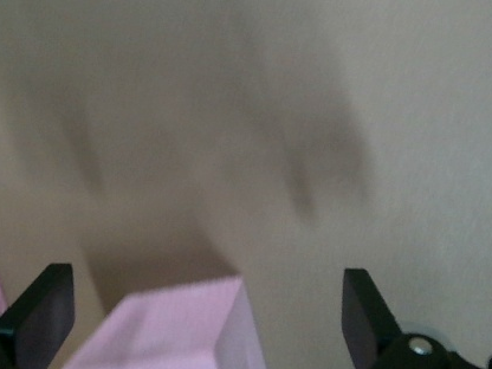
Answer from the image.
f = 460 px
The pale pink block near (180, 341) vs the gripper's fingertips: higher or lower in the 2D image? Lower.
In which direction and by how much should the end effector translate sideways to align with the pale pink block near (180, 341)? Left: 0.4 in.
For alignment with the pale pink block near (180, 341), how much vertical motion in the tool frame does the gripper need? Down: 0.7 in.
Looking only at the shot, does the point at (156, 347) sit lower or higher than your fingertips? Lower.
